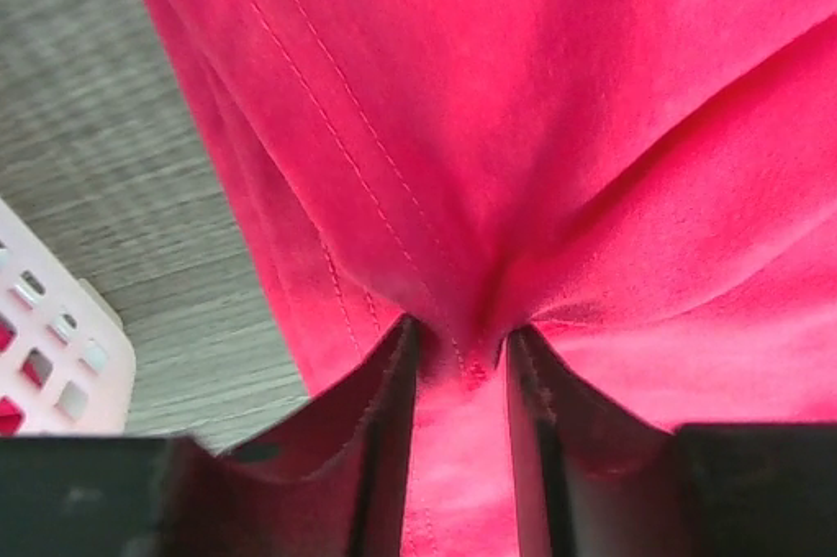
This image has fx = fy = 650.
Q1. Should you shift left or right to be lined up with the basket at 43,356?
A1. That's left.

